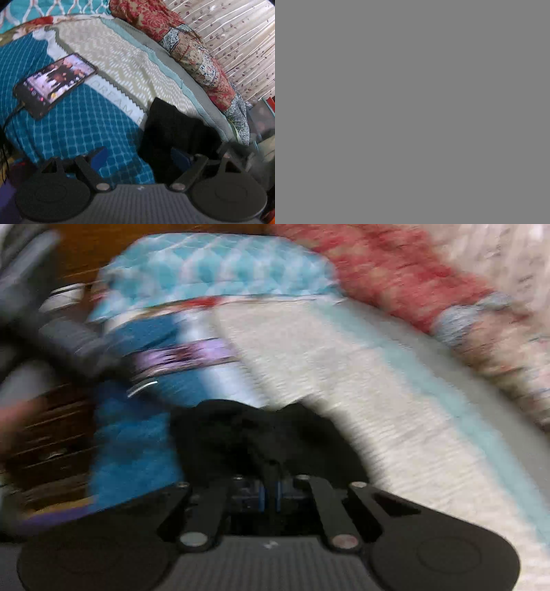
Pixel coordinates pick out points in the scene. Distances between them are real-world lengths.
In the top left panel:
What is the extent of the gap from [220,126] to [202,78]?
284mm

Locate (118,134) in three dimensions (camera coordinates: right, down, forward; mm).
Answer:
(-33, 23, 184)

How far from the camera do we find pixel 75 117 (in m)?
0.156

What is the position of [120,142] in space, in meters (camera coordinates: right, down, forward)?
(-0.028, 0.034, 0.179)

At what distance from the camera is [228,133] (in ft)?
2.213

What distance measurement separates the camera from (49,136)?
12.7cm

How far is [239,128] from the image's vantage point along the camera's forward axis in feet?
2.643

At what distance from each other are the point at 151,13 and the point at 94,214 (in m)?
0.781

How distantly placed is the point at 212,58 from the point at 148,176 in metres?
1.007

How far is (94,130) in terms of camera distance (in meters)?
0.162

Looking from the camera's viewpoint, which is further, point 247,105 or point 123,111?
point 247,105

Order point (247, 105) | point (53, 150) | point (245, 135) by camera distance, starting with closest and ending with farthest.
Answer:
point (53, 150), point (245, 135), point (247, 105)

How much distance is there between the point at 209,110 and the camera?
609mm

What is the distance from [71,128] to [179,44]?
656mm

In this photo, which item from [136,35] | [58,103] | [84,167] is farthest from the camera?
[136,35]

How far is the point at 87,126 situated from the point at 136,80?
0.558 feet

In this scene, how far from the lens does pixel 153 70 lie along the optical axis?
39.5 cm

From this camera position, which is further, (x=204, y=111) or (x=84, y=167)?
(x=204, y=111)

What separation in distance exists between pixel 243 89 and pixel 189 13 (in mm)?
1062

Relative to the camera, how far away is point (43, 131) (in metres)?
0.125

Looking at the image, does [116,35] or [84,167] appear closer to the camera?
[84,167]

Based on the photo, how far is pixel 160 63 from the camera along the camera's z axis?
0.480 metres

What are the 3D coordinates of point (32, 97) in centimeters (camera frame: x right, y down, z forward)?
(-14.5, -2.8, 12.4)
